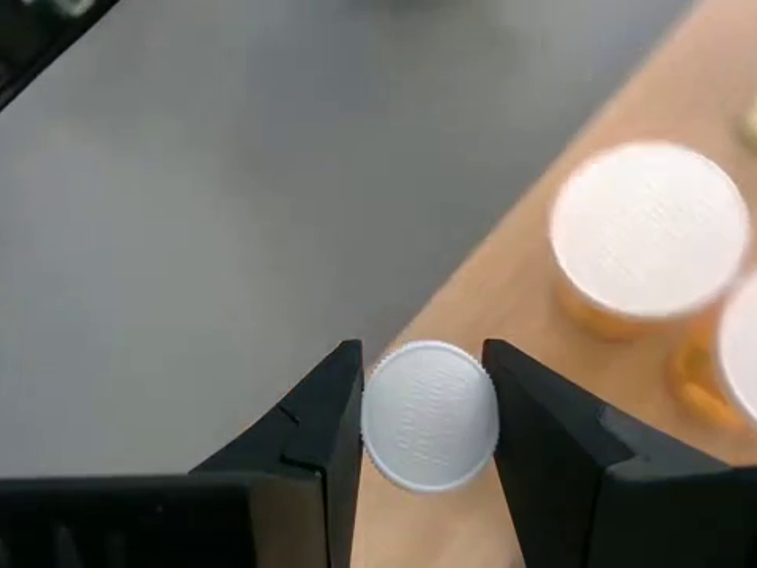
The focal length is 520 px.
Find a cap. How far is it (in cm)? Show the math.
Location: (429, 404)
Opposite edges: (429, 341), (429, 491)
Size in pixels = 491 - 341 = 150 px
Real size ≈ 2.5 cm
Distance from the camera = focal length × real size / size in pixels = 520 × 2.5 / 150 = 8.7 cm
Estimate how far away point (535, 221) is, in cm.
19.8
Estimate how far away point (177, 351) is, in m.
0.284
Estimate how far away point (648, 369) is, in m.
0.177
